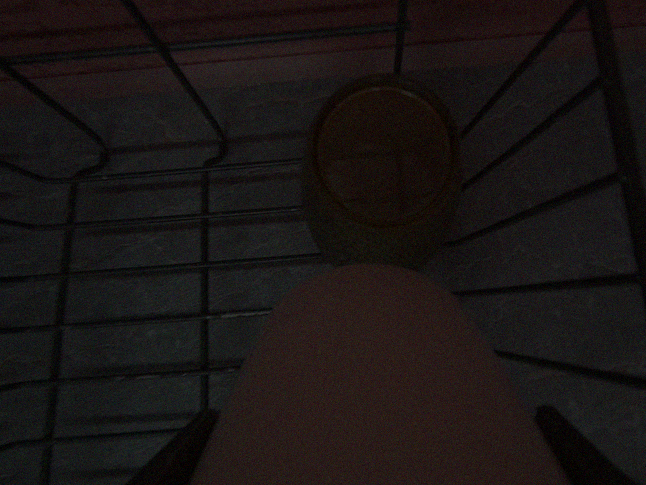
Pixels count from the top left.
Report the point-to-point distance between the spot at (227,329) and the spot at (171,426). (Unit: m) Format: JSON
{"estimate_m": 0.056}
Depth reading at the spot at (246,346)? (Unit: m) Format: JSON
{"estimate_m": 0.208}
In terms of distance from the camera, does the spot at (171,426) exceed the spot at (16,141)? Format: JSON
{"estimate": false}
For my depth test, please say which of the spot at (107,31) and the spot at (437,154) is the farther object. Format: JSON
{"estimate": "spot at (107,31)"}
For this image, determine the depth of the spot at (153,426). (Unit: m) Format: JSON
{"estimate_m": 0.210}
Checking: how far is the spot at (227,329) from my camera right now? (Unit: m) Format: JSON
{"estimate_m": 0.211}
